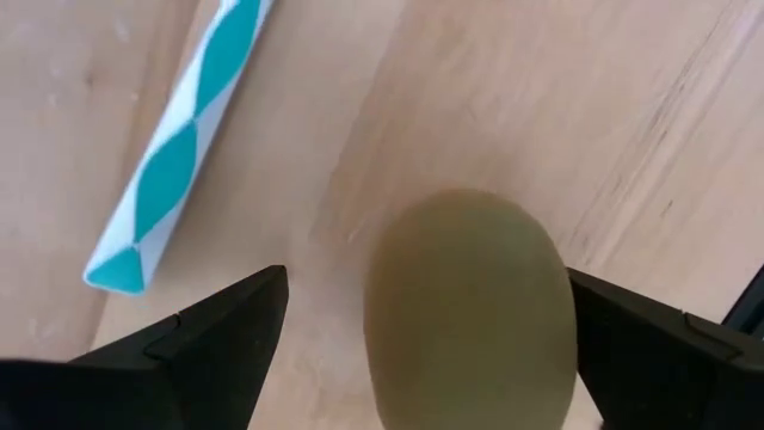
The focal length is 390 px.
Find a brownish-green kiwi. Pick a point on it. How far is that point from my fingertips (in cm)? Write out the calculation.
Where the fingertips would meet: at (421, 286), depth ~ 11.0 cm
Brownish-green kiwi: at (469, 303), depth ~ 8.3 cm
Ahead = object depth - fingertip depth = 8.3 - 11.0 = -2.7 cm
Right of the fingertips ~ 0.8 cm
Down from the fingertips ~ -0.1 cm
Total distance = sqrt(ahead**2 + right**2 + down**2) = sqrt((-2.7)**2 + 0.8**2 + (-0.1)**2) = 2.8 cm
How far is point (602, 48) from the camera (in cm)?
10.6
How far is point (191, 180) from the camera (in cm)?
9.6
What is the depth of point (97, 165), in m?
0.097
